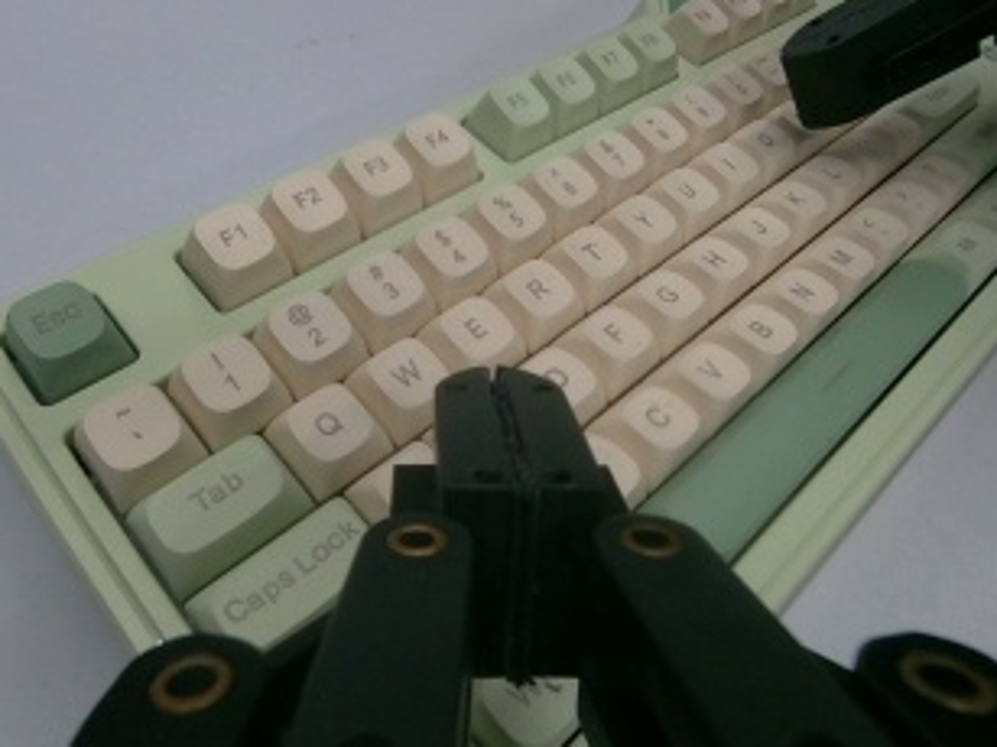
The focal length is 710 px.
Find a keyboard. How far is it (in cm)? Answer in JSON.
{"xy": [761, 280], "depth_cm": 17.2}
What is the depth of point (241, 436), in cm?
12.7
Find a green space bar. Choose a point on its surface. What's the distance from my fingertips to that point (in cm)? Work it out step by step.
Where the fingertips would meet: pixel (479, 433), depth ≈ 11.4 cm
Green space bar: pixel (732, 488), depth ≈ 13.3 cm
Forward = object depth - fingertip depth = 13.3 - 11.4 = 1.9 cm
Right of the fingertips ≈ 5.0 cm
Down from the fingertips ≈ 1.2 cm
Total distance = sqrt(forward^2 + right^2 + down^2) = sqrt(1.9^2 + 5.0^2 + 1.2^2) = 5.5 cm
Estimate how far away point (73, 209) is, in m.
0.20
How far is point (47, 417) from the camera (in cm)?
12.8
